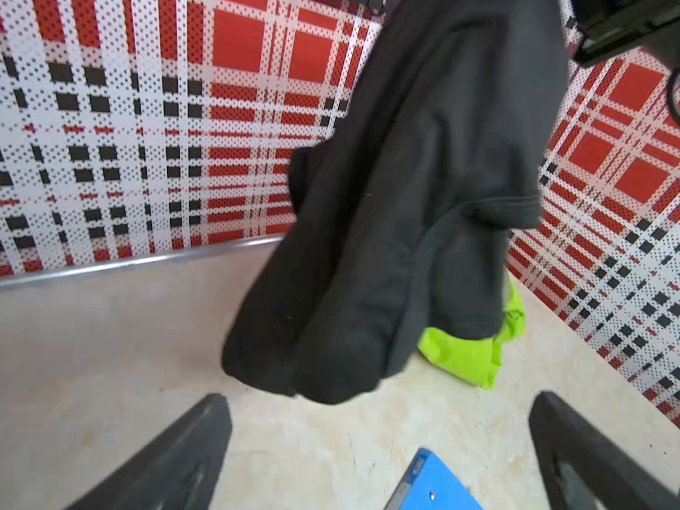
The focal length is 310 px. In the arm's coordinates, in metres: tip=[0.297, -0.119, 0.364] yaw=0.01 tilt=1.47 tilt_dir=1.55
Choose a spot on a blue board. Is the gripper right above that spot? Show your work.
Blue board: at (430, 492)
Spot straight below the gripper: below the image
Gap right in the image ≈ 0.160 m
Gap up in the image ≈ 0.111 m
Image right, in the arm's axes = (cos(yaw), sin(yaw)) = (cos(0.01), sin(0.01)) = (1.000, 0.010)
Image up, in the arm's axes = (-sin(yaw), cos(yaw)) = (-0.010, 1.000)
Move = gap right × image right + gap up × image up = 0.160 × (1.000, 0.010) + 0.111 × (-0.010, 1.000) = (0.159, 0.113) m
Target = tip + move = (0.297, -0.119) + (0.159, 0.113) = (0.456, -0.006) m
Distance to move = √(0.159² + 0.113²) = 0.195 m
Lined up (within 0.02 m)? 0.195 ≥ 0.02, so no
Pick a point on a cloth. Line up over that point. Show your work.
Cloth: at (424, 184)
Spot straight below the gripper: below the image
Gap right in the image ≈ 0.017 m
Gap up in the image ≈ 0.089 m
Image right, in the arm's axes = (cos(yaw), sin(yaw)) = (cos(0.01), sin(0.01)) = (1.000, 0.010)
Image up, in the arm's axes = (-sin(yaw), cos(yaw)) = (-0.010, 1.000)
Move = gap right × image right + gap up × image up = 0.017 × (1.000, 0.010) + 0.089 × (-0.010, 1.000) = (0.016, 0.089) m
Target = tip + move = (0.297, -0.119) + (0.016, 0.089) = (0.313, -0.030) m
Distance to move = √(0.016² + 0.089²) = 0.090 m
Lined up before moving (within 0.02 m)? 0.090 ≥ 0.02, so no
